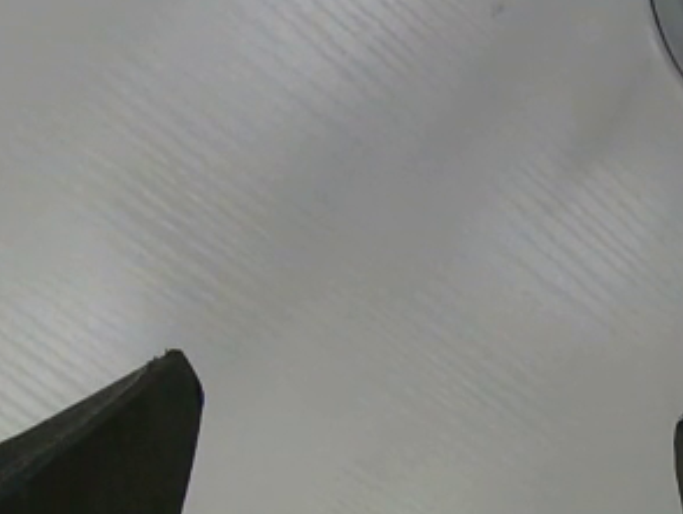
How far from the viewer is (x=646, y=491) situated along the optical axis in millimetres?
329

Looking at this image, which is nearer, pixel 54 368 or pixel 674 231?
pixel 54 368

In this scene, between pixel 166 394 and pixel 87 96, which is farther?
pixel 87 96

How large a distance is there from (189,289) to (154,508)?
0.172 m

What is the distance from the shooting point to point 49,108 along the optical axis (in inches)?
11.69

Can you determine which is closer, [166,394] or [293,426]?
[166,394]

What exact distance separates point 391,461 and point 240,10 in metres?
0.158

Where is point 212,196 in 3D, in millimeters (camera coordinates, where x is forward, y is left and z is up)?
(304, 41, 19)

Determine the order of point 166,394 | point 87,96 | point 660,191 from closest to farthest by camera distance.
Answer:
1. point 166,394
2. point 87,96
3. point 660,191

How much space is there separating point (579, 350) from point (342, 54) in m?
0.132

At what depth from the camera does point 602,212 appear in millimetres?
321

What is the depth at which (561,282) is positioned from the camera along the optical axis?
320mm

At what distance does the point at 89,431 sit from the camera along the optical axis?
0.401 ft

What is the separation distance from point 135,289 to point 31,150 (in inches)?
2.07

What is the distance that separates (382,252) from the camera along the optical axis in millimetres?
312

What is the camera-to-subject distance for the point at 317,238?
1.013 feet

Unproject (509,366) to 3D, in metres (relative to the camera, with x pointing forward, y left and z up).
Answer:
(0.320, -0.060, -0.039)

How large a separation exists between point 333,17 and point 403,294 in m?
0.094

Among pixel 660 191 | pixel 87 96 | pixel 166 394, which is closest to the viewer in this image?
pixel 166 394

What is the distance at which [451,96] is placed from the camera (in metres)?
0.312

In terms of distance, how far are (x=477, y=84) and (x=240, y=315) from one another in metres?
0.112

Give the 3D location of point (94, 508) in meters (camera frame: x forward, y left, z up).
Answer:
(0.115, 0.030, -0.031)

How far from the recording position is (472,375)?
1.043ft
